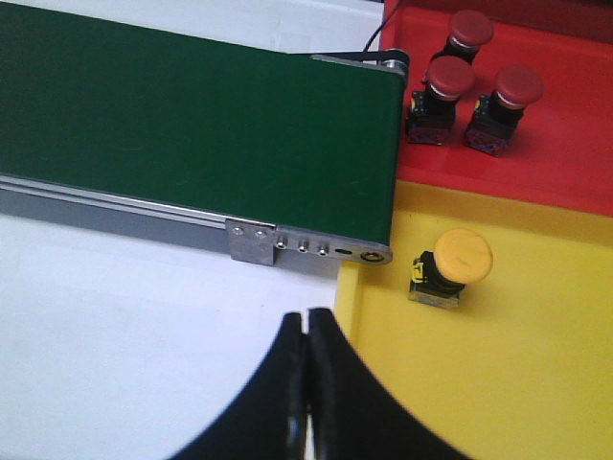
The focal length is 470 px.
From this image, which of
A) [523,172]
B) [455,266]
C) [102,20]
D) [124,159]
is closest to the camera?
[455,266]

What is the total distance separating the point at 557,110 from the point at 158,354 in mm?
421

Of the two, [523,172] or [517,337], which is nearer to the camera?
[517,337]

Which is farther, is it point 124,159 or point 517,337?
point 517,337

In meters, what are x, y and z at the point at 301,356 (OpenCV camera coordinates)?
(0.000, 0.026, 0.090)

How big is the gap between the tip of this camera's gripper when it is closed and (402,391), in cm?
24.6

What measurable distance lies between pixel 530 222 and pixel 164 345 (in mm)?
303

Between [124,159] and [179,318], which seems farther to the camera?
[179,318]

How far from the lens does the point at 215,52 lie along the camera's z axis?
0.37 metres

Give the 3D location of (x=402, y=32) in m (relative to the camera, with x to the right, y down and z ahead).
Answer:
(0.104, -0.194, 0.494)

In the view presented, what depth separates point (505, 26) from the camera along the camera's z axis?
507 millimetres

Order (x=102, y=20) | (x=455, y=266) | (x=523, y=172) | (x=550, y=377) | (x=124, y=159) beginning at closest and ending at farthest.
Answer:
(x=455, y=266)
(x=124, y=159)
(x=550, y=377)
(x=102, y=20)
(x=523, y=172)

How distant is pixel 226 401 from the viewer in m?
0.33

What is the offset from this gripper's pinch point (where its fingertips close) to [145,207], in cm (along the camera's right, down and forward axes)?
(-10.8, -4.0, 19.6)

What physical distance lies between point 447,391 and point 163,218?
233 mm

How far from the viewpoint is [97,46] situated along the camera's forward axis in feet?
1.19

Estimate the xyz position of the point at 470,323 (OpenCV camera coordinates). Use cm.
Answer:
(12.7, 7.9, 35.9)

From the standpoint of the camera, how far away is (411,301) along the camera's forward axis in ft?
1.19

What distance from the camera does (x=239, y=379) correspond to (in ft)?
1.10

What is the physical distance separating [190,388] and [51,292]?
0.414ft

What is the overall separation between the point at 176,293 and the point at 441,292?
0.639 ft

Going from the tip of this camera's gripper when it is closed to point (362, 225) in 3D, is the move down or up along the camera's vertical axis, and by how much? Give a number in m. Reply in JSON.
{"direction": "up", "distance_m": 0.027}

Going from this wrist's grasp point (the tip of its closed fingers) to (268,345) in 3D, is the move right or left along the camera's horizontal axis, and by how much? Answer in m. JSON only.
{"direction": "left", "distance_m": 0.028}

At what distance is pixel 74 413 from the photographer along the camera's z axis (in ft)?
1.04

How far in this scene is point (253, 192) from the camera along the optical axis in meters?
0.32

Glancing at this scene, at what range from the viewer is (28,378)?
1.064 ft

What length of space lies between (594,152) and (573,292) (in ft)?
0.48
